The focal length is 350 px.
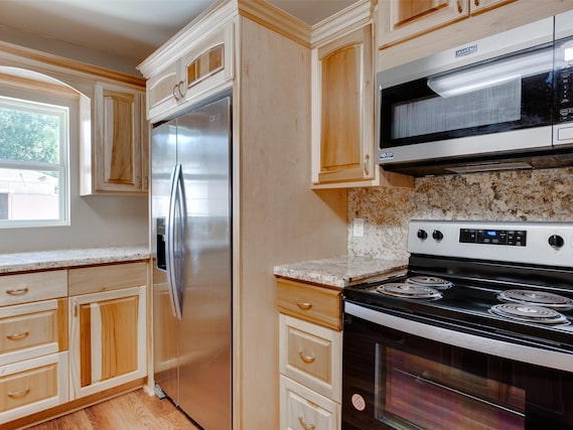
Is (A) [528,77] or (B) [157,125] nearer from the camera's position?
(A) [528,77]

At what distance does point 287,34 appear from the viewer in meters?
1.79

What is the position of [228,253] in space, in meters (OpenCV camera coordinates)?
(-0.28, 0.18, 1.66)

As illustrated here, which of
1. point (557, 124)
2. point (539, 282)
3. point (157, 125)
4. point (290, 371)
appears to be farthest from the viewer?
point (157, 125)

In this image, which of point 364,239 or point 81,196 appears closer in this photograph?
point 364,239

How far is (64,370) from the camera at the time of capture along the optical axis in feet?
6.78

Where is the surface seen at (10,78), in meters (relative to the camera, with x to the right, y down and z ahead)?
(-1.92, -0.95, 2.42)

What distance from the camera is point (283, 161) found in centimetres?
179

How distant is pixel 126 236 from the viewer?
2.97m

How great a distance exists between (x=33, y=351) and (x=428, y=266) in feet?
7.18

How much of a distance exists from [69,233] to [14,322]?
914 mm

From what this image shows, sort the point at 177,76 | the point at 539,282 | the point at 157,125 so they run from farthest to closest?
the point at 157,125
the point at 177,76
the point at 539,282

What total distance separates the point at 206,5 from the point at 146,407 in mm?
2520

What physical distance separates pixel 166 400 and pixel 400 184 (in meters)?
1.98

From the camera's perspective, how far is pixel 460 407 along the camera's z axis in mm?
1123

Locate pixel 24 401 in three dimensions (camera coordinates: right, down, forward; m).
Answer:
(-1.46, 1.04, 1.94)

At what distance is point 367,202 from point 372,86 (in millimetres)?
698

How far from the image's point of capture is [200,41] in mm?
1830

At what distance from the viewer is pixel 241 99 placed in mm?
1609

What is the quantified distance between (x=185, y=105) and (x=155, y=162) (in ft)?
1.51

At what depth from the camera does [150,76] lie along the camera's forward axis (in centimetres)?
238

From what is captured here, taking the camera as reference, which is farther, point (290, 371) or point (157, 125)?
point (157, 125)

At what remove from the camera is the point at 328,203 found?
2065 mm
